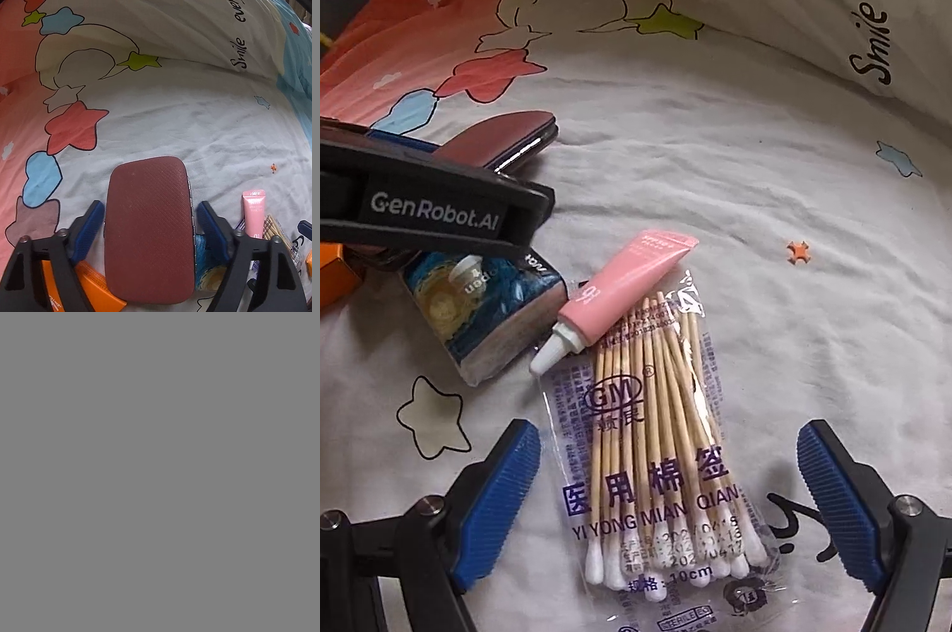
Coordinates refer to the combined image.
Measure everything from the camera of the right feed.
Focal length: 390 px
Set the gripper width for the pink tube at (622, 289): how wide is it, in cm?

1.6 cm

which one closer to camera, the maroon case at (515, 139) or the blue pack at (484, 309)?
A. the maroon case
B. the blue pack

B.

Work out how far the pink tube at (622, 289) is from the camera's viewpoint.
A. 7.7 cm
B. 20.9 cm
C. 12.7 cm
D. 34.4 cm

C.

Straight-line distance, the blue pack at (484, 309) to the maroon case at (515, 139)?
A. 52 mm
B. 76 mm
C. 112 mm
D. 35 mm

B.

